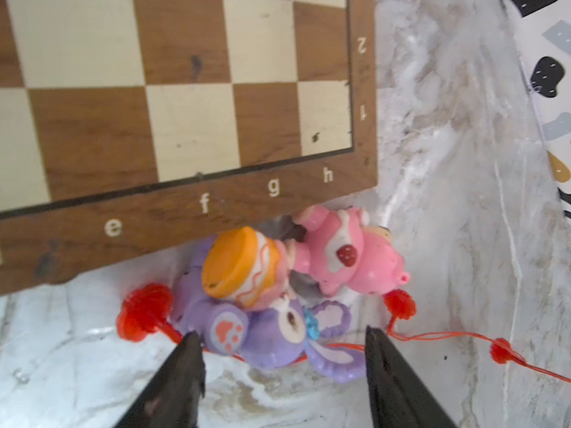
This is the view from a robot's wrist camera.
Facing the same way as the lens, would the bulb be off to your right or left? left
Suppose the camera faces due south. Is the pink-purple toy on the west or east side of the bulb? west
If only the left half of the picture were kept, would the part of the wooden chessboard near (90, 52) be cropped out? no
From which side should air be blown at the wooden chessboard near (90, 52) to move it away from the photo's middle, right or left? right
